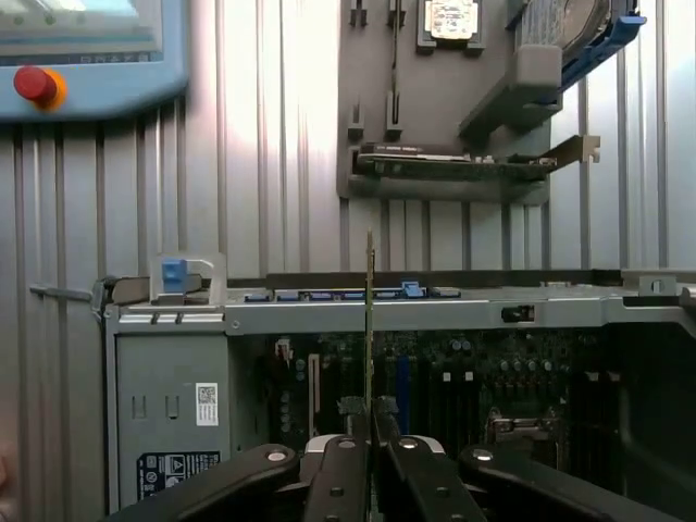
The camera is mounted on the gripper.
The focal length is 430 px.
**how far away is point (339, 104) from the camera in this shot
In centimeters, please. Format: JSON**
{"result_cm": 41.3}

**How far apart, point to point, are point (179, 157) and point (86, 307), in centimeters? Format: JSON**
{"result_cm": 17.3}

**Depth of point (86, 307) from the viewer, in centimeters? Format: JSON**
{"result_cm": 41.4}

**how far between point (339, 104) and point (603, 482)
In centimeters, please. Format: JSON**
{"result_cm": 44.0}

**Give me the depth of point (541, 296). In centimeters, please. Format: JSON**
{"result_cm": 27.8}

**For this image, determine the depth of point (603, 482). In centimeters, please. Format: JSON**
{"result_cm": 40.2}

